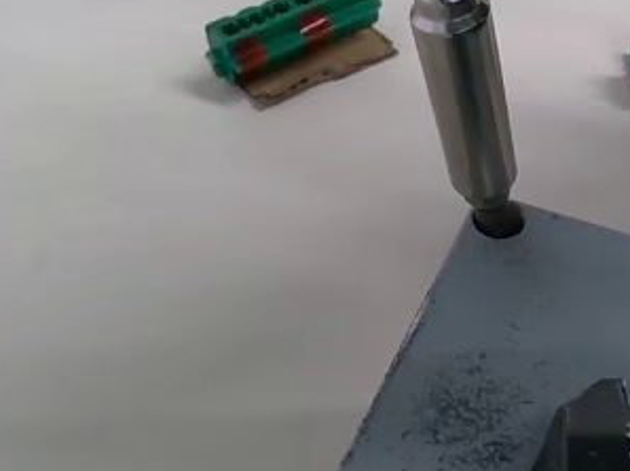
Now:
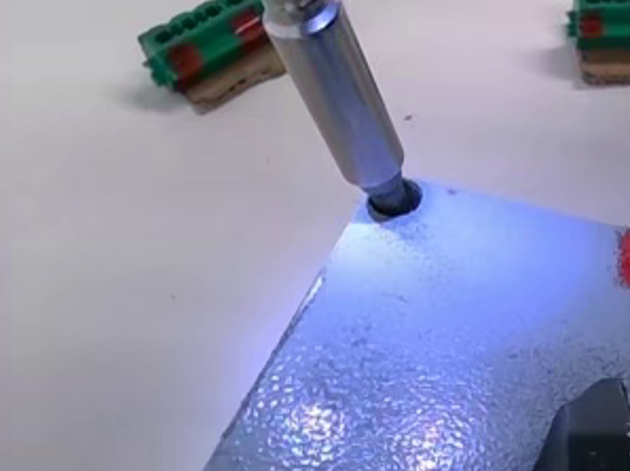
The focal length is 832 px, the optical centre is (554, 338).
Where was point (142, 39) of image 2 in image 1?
[209, 29]
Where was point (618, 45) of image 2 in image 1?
out of view
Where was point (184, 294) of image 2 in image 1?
[245, 292]
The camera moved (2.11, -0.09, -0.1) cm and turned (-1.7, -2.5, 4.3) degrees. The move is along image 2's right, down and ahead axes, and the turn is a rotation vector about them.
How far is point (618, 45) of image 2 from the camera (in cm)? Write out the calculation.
Match in image 1: out of view, so can't triangulate
Estimated depth ≈ 21.4 cm
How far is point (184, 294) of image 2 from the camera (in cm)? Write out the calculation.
Match in image 1: (245, 292)
Lens distortion: small
With the camera's turn undone = (245, 292) rotated by (1.7, 2.5, -4.3) degrees = (282, 290)
Disparity in x = 282 - 184 = 98 px
Pixels from centre = 282 - 554 = -272 px
Depth = (focal length × move right - pixels from centre × move ahead) / disparity = (832 × 2.11 - (-272) × (-0.1)) / 98 = (1755.52 - 27.2) / 98 = 1728.32 / 98 = 17.6 cm
